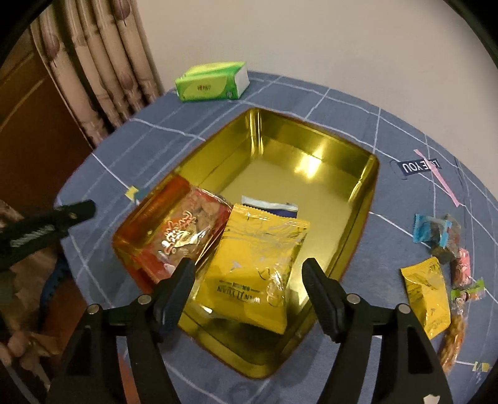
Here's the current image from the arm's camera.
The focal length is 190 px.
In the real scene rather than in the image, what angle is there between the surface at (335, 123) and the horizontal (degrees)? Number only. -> 0
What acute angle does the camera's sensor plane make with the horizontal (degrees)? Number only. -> 33
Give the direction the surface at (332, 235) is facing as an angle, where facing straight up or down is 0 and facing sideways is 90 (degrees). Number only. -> 1
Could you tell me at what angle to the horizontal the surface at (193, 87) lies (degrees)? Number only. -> 89
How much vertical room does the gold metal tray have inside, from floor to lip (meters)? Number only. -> 0.043
